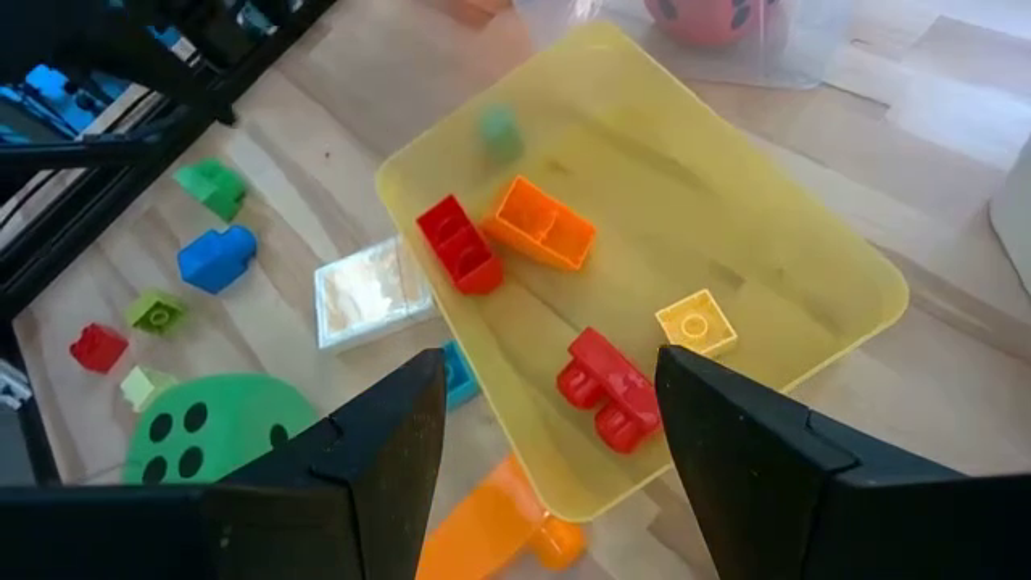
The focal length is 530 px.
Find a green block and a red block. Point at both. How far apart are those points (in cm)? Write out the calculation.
Green block: at (210, 179), depth: about 46.7 cm
Red block: at (600, 377), depth: about 28.0 cm
Offset in the image plane: about 34.7 cm
Depth offset = 46.7 - 28.0 = 18.7 cm
Total distance = sqrt(offset in the image plane^2 + depth offset^2) = sqrt(34.7^2 + 18.7^2) = 39.4 cm
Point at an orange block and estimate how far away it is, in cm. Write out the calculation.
Position in the image: (535, 224)
Edge pixels: (501, 202), (584, 258)
Size in pixels = sqrt((584 - 501)^2 + (258 - 202)^2) = 100 px
Real size: about 6.2 cm
Depth = focal length * real size / size in pixels = 530 * 6.2 / 100 = 32.9 cm
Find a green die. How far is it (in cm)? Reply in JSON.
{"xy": [216, 421], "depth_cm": 29.4}
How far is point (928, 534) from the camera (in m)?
0.05
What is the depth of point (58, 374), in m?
0.47
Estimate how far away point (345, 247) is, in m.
0.42
